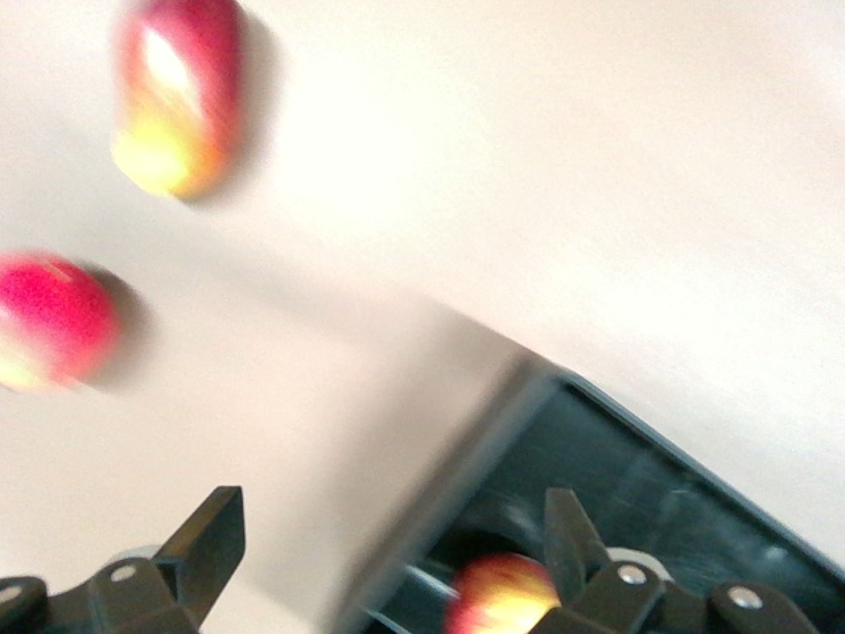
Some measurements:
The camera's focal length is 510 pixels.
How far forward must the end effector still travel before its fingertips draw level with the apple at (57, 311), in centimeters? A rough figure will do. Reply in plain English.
Moving straight along its axis, the tool tip reaches the level of the apple at (57, 311) after 13 centimeters.
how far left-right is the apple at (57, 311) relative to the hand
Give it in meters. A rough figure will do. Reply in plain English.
For the fingers to line up with the apple at (57, 311), the hand should shift 0.20 meters to the left.
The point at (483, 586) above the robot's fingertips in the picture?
No.
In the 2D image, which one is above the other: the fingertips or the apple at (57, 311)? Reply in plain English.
The apple at (57, 311) appears above the fingertips in the 2D image.
